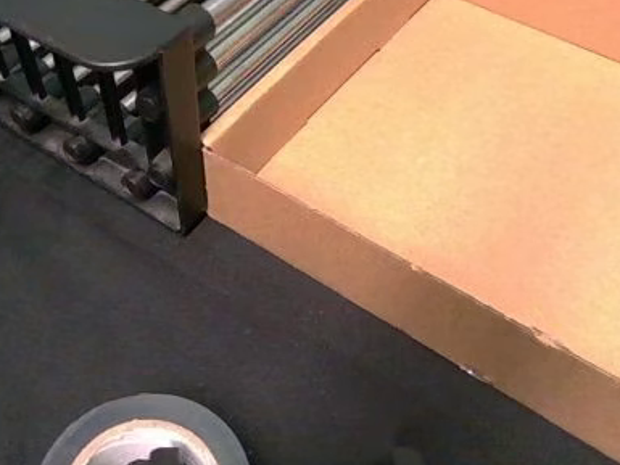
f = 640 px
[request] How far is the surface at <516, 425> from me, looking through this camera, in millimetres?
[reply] 205
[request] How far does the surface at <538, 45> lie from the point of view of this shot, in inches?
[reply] 13.0
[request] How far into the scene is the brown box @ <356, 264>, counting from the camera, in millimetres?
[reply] 215
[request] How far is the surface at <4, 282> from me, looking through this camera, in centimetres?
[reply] 22.5
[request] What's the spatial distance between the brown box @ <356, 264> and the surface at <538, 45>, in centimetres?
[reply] 18.3
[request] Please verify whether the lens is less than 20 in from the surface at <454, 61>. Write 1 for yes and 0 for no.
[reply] 1
